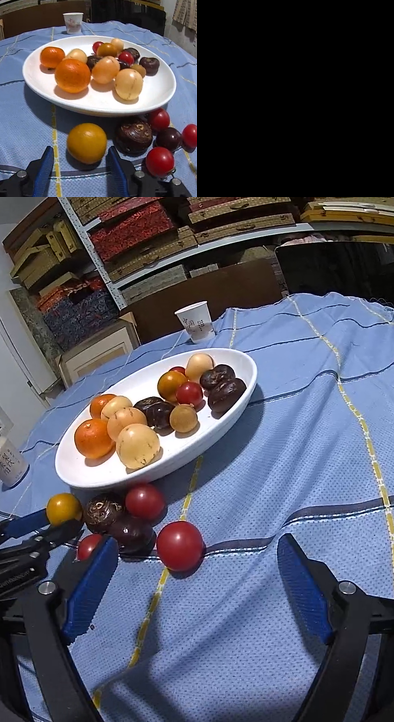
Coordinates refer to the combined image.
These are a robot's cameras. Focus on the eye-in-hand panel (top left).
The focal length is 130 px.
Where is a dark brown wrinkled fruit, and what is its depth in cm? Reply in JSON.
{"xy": [133, 137], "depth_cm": 11.6}
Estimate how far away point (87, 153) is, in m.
0.105
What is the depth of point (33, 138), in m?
0.141
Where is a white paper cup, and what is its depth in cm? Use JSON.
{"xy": [73, 23], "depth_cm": 36.8}
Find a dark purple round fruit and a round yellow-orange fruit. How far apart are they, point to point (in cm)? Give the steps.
Dark purple round fruit: at (168, 139), depth ≈ 11.1 cm
Round yellow-orange fruit: at (86, 143), depth ≈ 10.5 cm
Offset across the image ≈ 8.6 cm
Depth offset = 11.1 − 10.5 = 0.6 cm
Distance = √(offset across the image² + depth offset²) = √(8.6² + 0.6²) = 8.6 cm
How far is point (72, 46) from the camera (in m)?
0.261
